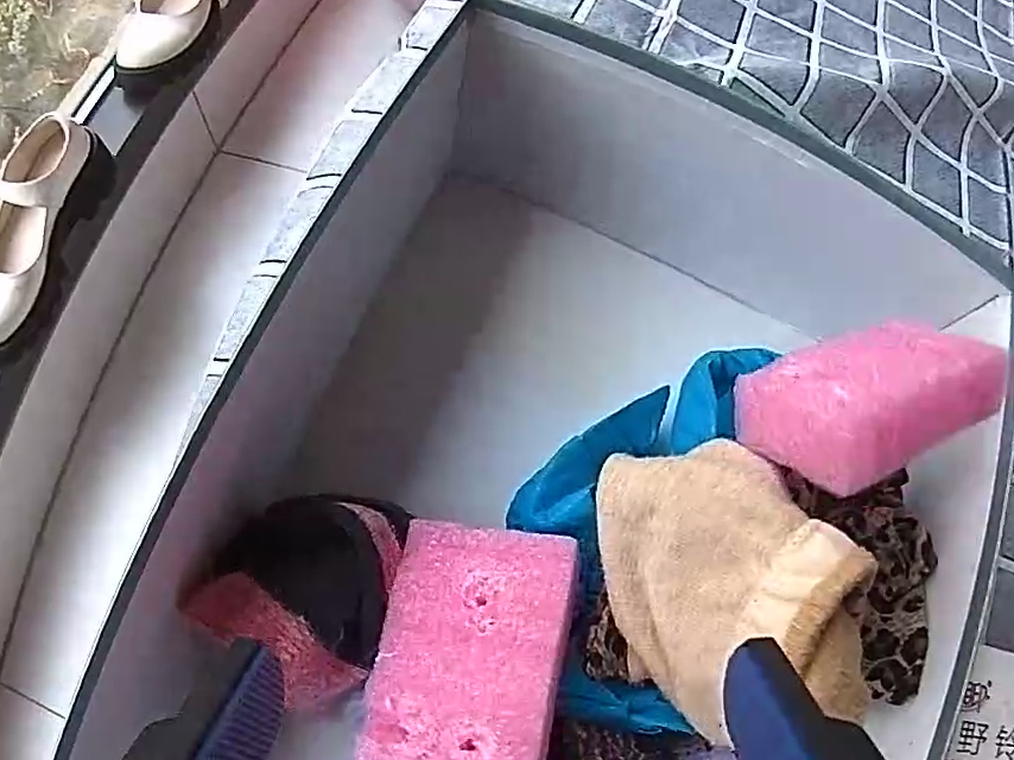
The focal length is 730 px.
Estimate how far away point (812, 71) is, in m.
0.287
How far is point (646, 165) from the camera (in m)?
0.228
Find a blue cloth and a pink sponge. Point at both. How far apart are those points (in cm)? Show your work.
Blue cloth: at (556, 500), depth ≈ 21.0 cm
Pink sponge: at (476, 624), depth ≈ 17.9 cm
Difference in the image plane ≈ 3.7 cm
Depth difference = 21.0 − 17.9 = 3.1 cm
Total distance = √(difference in the image plane² + depth difference²) = √(3.7² + 3.1²) = 4.8 cm
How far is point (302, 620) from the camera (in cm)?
18.1
